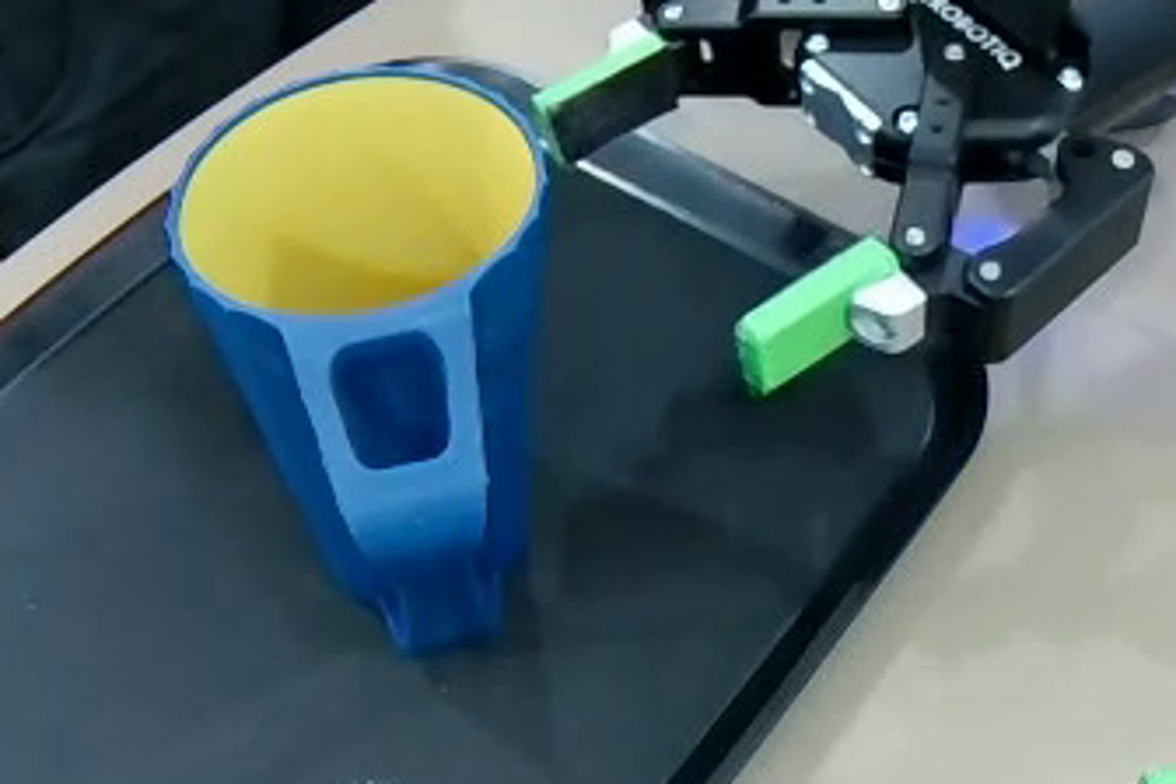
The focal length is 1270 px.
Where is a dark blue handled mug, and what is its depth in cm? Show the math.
Location: (358, 246)
Opposite edges: (225, 360), (530, 360)
Size in pixels = 530 - 225 = 305 px
Real size: about 6.4 cm
Distance from the camera = focal length * real size / size in pixels = 1270 * 6.4 / 305 = 26.6 cm
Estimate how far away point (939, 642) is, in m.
0.33
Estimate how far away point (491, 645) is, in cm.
31.6
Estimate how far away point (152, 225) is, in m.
0.38
